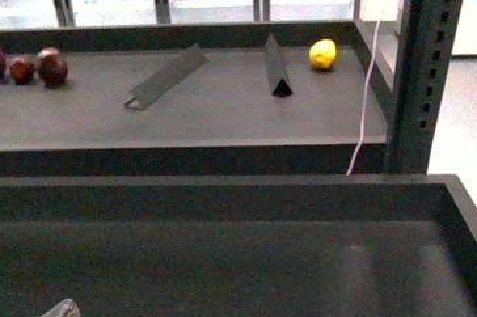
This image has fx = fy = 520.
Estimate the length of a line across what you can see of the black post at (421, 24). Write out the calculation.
Physical size: about 7.0 cm
Opposite edges: (403, 21), (455, 32)
Size in the image = sqrt((455 - 403)^2 + (32 - 21)^2) = 53 px
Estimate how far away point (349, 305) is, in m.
0.66
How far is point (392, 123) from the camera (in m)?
0.79
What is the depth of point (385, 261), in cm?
73.3
